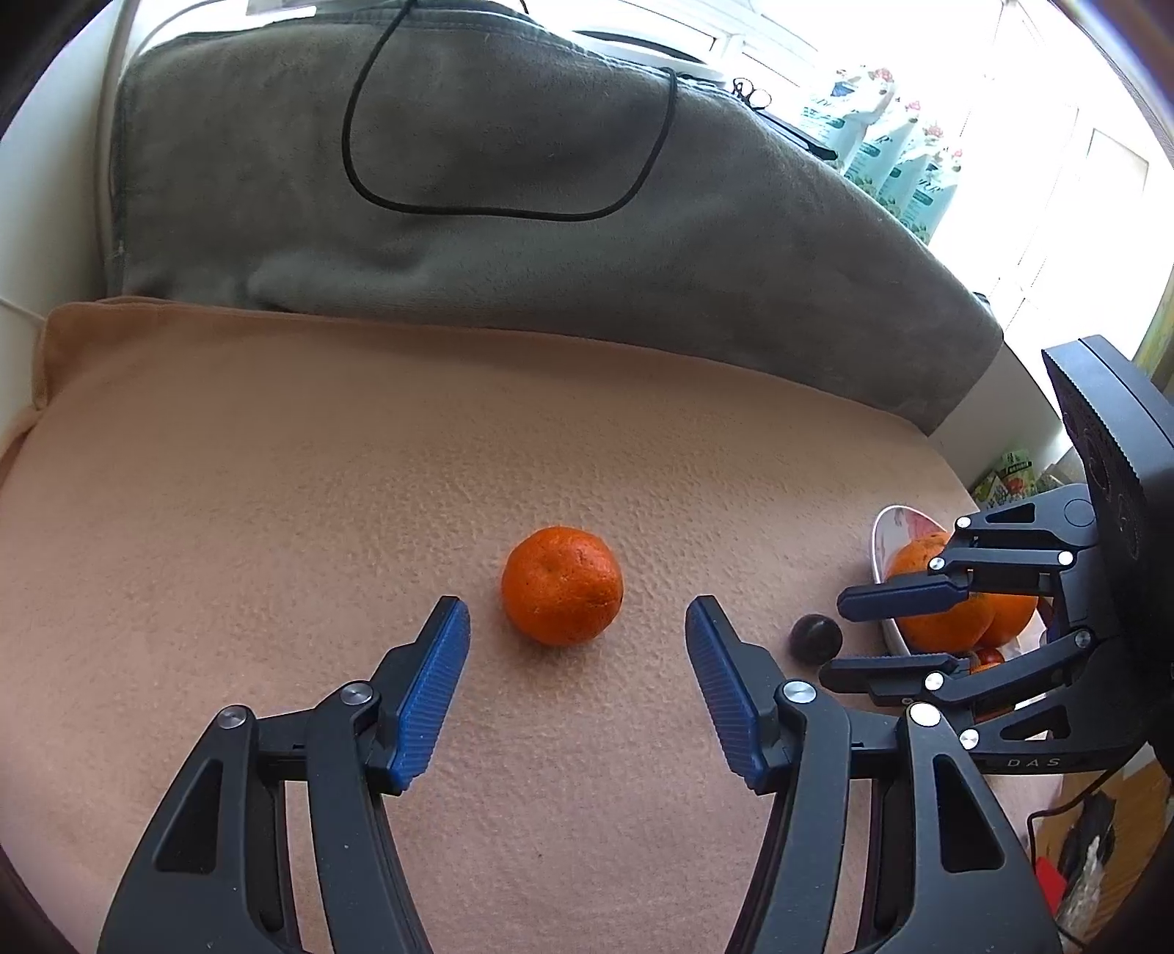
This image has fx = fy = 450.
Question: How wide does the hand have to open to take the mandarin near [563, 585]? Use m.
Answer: 0.040 metres.

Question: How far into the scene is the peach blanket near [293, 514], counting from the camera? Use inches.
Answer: 5.9 inches.

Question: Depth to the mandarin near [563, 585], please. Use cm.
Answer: 13.8 centimetres.

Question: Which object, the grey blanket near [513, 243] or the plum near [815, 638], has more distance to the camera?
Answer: The grey blanket.

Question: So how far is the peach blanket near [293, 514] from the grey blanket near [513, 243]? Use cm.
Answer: 17.1 centimetres.

